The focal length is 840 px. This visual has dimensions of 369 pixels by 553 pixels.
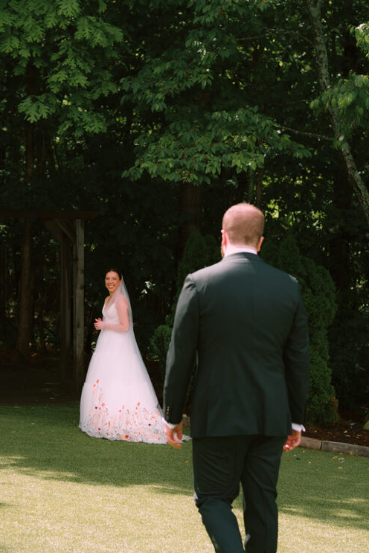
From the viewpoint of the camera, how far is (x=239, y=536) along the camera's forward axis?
3899 mm

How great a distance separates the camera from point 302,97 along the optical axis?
584 inches

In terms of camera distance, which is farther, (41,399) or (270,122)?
(41,399)

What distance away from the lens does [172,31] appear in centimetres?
1325

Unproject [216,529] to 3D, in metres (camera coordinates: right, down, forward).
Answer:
(0.15, 1.16, 3.86)

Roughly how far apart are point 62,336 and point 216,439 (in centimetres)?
1205

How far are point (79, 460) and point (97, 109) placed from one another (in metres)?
8.70

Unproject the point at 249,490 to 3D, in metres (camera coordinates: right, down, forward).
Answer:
(0.31, 1.02, 4.02)

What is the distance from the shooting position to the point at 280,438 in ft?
13.1

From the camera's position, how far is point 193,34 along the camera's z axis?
447 inches

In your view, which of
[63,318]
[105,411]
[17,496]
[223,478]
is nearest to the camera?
[223,478]

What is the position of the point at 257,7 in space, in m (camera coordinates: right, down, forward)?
(0.95, -3.47, 10.78)

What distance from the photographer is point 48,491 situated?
22.5 feet

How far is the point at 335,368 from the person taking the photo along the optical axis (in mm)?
14534

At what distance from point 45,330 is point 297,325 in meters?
19.1

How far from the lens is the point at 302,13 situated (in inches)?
507

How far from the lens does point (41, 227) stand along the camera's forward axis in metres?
20.6

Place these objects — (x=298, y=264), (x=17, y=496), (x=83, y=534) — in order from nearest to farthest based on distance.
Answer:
1. (x=83, y=534)
2. (x=17, y=496)
3. (x=298, y=264)

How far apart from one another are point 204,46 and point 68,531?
25.0 ft

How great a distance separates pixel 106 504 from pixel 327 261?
1023 cm

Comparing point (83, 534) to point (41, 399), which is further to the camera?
point (41, 399)

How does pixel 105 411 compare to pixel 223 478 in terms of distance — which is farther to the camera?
pixel 105 411

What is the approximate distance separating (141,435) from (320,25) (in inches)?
240
